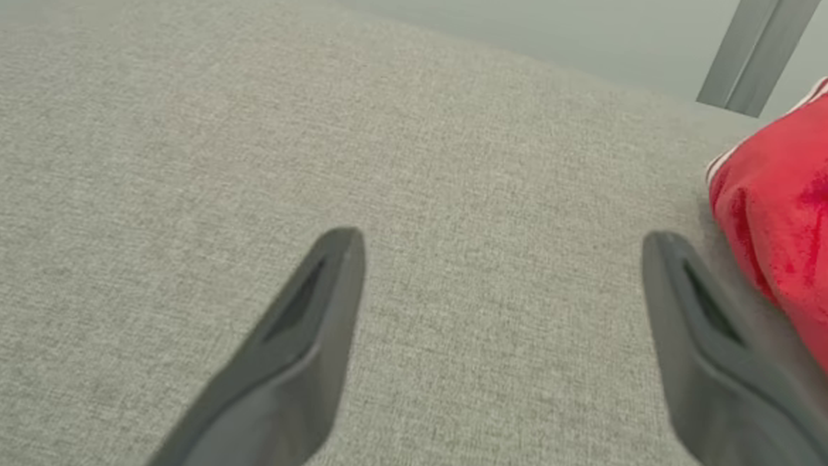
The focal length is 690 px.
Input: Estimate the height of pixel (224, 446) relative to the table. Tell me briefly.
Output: Measured up from the table, pixel (224, 446) is at 12.2 centimetres.
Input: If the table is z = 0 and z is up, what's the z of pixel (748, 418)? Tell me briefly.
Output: Relative to the table, the height of pixel (748, 418) is 13.3 centimetres.
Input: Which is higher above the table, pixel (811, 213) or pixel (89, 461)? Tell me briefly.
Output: The one that's higher is pixel (811, 213).
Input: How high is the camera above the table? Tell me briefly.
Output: The lens's height over the table is 18.9 centimetres.
